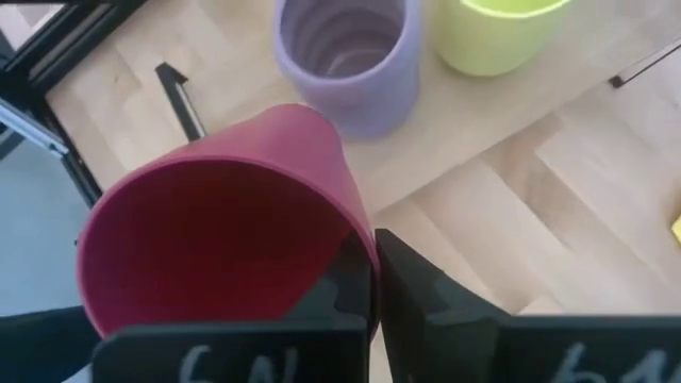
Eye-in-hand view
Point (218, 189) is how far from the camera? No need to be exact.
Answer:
The distance from the camera to point (218, 189) is 15 cm.
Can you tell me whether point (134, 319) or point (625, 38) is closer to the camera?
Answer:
Point (134, 319) and point (625, 38) differ in depth, and the closer of them is point (134, 319).
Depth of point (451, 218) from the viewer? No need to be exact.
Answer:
Relative to the camera, point (451, 218) sits at a depth of 41 cm.
